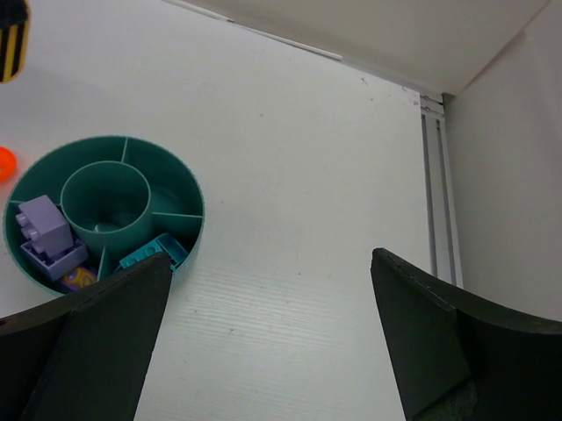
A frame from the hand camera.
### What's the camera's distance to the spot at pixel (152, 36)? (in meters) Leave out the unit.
0.503

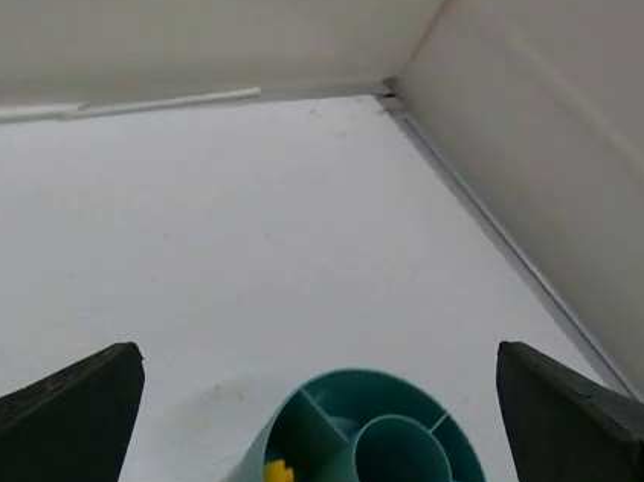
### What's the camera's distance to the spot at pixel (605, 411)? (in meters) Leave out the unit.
0.092

